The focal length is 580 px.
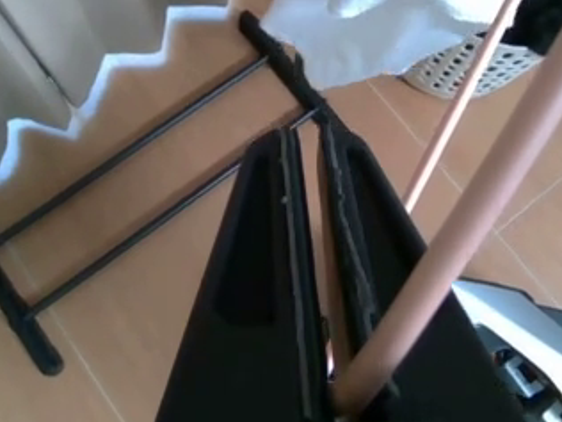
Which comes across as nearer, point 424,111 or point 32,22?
point 32,22

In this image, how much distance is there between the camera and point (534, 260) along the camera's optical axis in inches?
48.50

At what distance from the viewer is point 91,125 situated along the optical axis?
125.9 centimetres

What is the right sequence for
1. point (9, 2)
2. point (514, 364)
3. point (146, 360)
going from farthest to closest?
1. point (146, 360)
2. point (514, 364)
3. point (9, 2)

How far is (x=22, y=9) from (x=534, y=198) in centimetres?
106.4

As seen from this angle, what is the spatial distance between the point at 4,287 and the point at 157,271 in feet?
0.98

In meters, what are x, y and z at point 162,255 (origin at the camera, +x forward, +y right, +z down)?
(1.201, -0.244, 0.090)

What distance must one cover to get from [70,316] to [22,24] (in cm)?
57.3

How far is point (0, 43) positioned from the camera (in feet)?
2.92

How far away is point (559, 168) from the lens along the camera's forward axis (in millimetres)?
1286

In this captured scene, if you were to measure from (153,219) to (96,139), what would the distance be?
0.22 metres

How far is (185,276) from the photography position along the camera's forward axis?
1195 mm

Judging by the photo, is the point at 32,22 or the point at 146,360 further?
the point at 146,360

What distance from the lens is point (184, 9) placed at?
1311 millimetres

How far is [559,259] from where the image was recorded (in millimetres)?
1236

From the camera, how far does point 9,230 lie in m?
1.19

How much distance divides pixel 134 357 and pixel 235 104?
571 mm

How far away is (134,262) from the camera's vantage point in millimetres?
1196

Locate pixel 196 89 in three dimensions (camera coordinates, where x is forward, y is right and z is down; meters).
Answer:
(1.289, -0.190, -0.272)

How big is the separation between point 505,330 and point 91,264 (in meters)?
0.78

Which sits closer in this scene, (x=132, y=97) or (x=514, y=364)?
(x=514, y=364)

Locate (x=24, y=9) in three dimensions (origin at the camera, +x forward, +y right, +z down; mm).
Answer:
(884, -404, -316)

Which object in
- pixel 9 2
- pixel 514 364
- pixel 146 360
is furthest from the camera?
pixel 146 360
